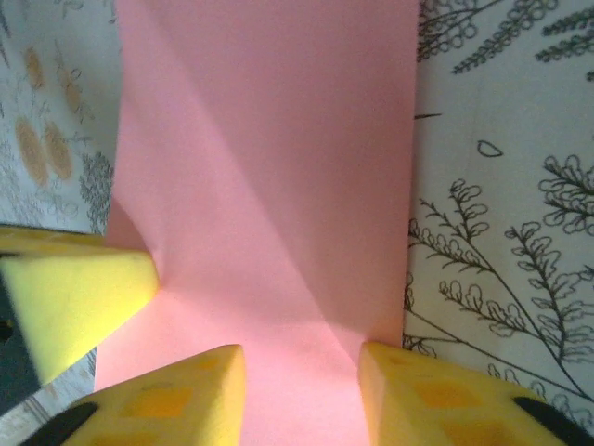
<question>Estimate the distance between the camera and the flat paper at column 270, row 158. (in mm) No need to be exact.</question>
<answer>93 mm</answer>
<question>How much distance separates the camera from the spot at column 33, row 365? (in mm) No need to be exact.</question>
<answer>92 mm</answer>
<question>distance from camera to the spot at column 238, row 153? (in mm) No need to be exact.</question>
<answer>99 mm</answer>
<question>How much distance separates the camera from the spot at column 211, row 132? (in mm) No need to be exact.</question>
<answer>103 mm</answer>
